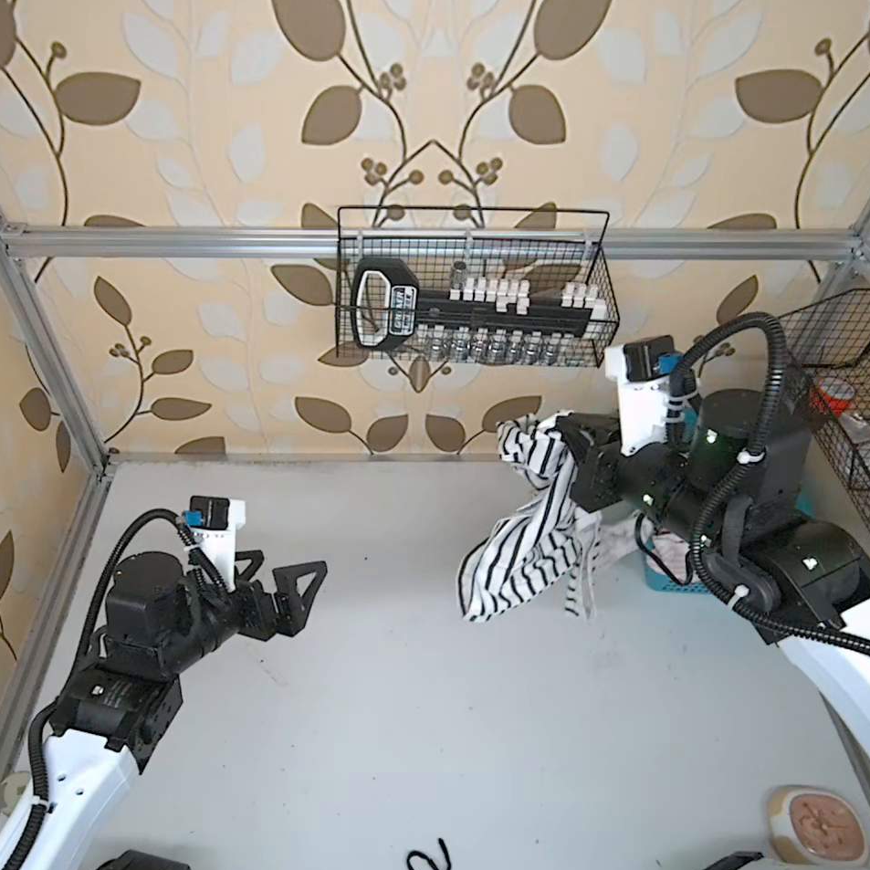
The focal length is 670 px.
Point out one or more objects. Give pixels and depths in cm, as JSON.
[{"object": "aluminium frame back bar", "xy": [2, 244], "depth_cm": 92.7}, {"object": "black white tool set", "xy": [474, 318], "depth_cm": 85.0}]
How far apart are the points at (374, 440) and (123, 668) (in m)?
0.754
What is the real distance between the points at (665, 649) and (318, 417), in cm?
67.9
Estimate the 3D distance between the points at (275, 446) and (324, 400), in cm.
14.5
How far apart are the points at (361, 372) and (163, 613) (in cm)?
66.8
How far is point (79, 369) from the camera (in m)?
1.125
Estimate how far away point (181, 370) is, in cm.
112.0
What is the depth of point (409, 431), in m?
1.223
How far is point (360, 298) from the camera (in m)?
0.839
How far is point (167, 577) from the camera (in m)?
0.553
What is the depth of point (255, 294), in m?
1.014
